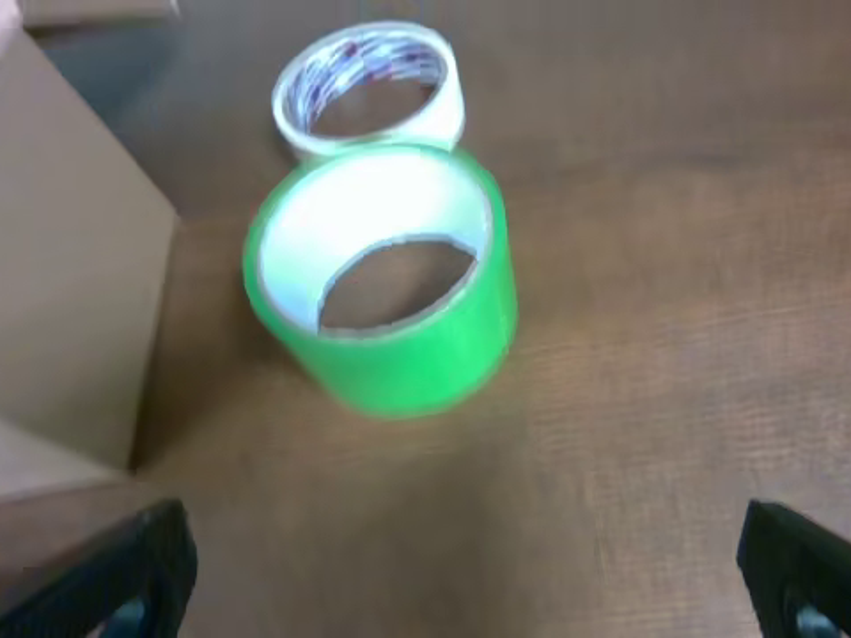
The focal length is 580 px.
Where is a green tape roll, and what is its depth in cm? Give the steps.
Position in the image: (392, 194)
Opposite edges: (361, 147), (396, 418)
Size in the image = √((396 − 361)² + (418 − 147)²) = 273 px
Actual size ≈ 10.0 cm
Depth = focal length × actual size / size in the image = 580 × 10.0 / 273 = 21.2 cm
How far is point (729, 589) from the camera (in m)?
0.168
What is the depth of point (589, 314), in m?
0.222
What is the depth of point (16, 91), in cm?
19.1
